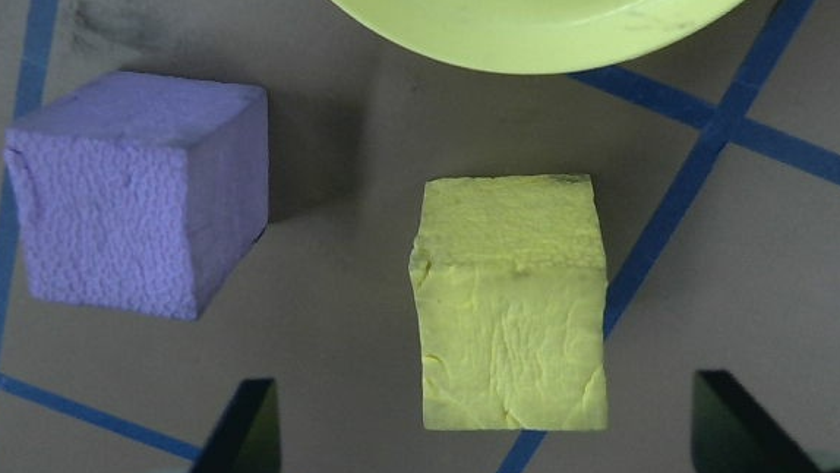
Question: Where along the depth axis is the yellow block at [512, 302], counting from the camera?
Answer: 197mm

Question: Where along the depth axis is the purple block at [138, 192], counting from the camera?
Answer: 194mm

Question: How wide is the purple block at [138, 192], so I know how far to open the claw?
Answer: 86mm

